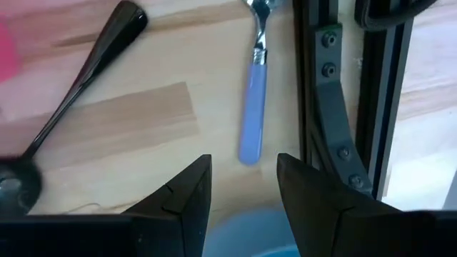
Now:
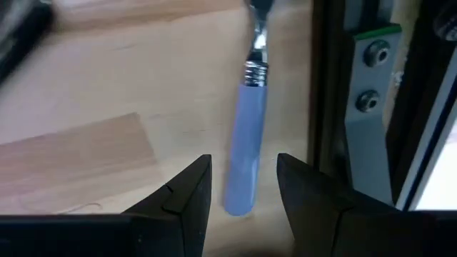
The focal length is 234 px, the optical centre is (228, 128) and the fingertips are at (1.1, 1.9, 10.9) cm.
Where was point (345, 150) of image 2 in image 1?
[318, 104]
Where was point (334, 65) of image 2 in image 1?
[307, 48]
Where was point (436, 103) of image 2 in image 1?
[382, 74]
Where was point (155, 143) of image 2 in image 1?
[195, 103]
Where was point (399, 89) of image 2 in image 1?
[361, 71]
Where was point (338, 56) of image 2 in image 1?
[308, 43]
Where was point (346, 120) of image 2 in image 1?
[316, 82]
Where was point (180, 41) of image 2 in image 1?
[213, 36]
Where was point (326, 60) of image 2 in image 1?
[303, 46]
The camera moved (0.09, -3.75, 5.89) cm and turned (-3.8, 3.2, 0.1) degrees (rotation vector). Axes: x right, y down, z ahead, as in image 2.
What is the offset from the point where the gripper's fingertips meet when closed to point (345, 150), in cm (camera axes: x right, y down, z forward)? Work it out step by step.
Same point in image 1: (318, 104)
Lens distortion: small
Without the rotation = (318, 104) rotated by (3.8, -3.2, -0.1) degrees = (304, 89)
Parallax in y = 89 - 150 = -61 px
Pixels from centre = 89 - 128 = -39 px
Depth = (focal length × move down - pixels from centre × move ahead) / parallax = (234 × (-3.75) - (-39) × 5.89) / (-61) = (-877.5 - (-229.71)) / (-61) = -647.79 / (-61) = 10.6 cm
Right of the camera = (x - centre x) × depth / focal length = (345 - 228) × 10.6 / 234 = 5.3 cm
Down from the camera = (y - centre y) × depth / focal length = (150 - 128) × 10.6 / 234 = 1.0 cm
Offset = (right, down, depth) - fingertips = (5.3, 1.0, 10.6) - (1.1, 1.9, 10.9) = (4.2, -0.9, -0.3) cm
Would closing now pinch that exact spot? maybe
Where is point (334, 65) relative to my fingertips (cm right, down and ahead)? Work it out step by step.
Same point in image 1: (307, 48)
Lens distortion: small
Without the rotation = (307, 48) rotated by (3.8, -3.2, -0.1) degrees = (294, 32)
Parallax in x = 294 - 334 = -40 px
Pixels from centre = 294 - 228 = 66 px
Depth = (focal length × move right - pixels from centre × move ahead) / parallax = (234 × 0.09 - 66 × 5.89) / (-40) = (21.06 - 388.74) / (-40) = -367.68 / (-40) = 9.2 cm
Right of the camera = (x - centre x) × depth / focal length = (334 - 228) × 9.2 / 234 = 4.2 cm
Down from the camera = (y - centre y) × depth / focal length = (65 - 128) × 9.2 / 234 = -2.5 cm
Offset = (right, down, depth) - fingertips = (4.2, -2.5, 9.2) - (1.1, 1.9, 10.9) = (3.1, -4.4, -1.7) cm
Would closing now pinch that exact spot? no
